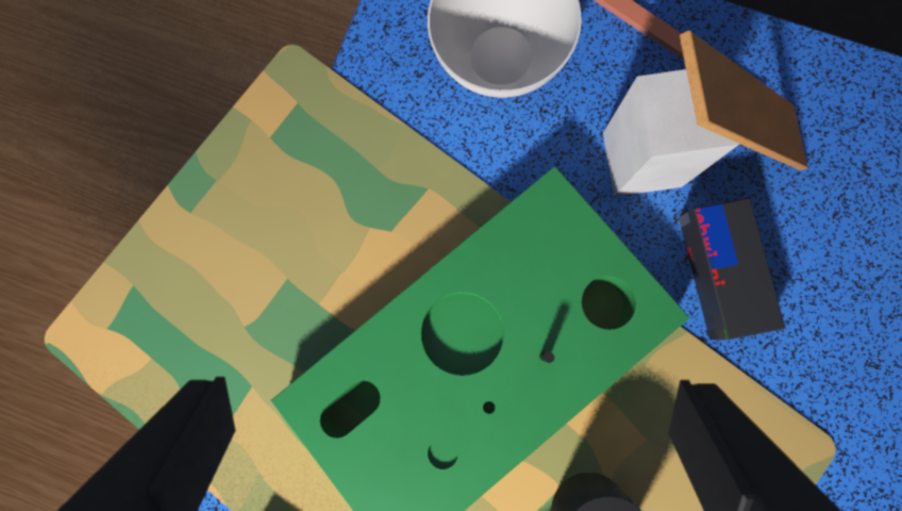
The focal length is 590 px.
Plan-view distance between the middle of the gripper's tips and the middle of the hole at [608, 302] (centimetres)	8.0
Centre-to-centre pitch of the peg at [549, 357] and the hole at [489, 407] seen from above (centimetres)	4.1
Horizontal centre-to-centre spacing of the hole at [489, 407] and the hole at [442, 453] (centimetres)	3.5
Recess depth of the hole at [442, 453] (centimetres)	0.3
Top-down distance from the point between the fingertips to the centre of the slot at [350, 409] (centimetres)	7.2
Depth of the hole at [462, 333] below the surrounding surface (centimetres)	1.1
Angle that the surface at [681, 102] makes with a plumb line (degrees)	90
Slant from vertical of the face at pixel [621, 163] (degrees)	0
